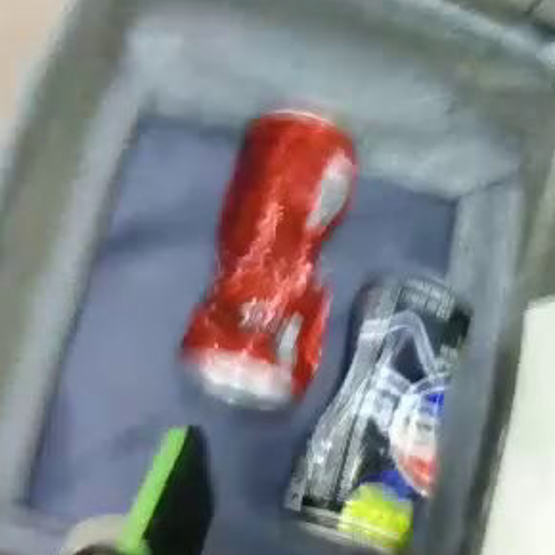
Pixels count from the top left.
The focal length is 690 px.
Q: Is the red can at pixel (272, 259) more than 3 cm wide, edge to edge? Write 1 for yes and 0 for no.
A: 1
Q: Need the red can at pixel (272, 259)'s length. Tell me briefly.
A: Probably 12.6 cm.
